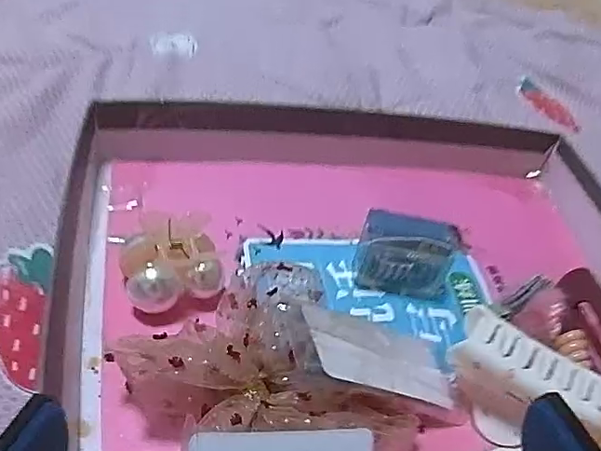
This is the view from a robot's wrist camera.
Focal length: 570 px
Input: Should someone behind the camera, looking the same way, grab the blue box at pixel (405, 251) with their left or right hand if they want to reach across their body?
Output: left
Input: Panning which way, left or right, would be a mistake if you want the shallow pink-lined box at pixel (79, 251) centred in the shot?
Output: right
Input: Starting at the middle of the photo, does the path to the pearl clip head towards or away from the right border?
Output: away from
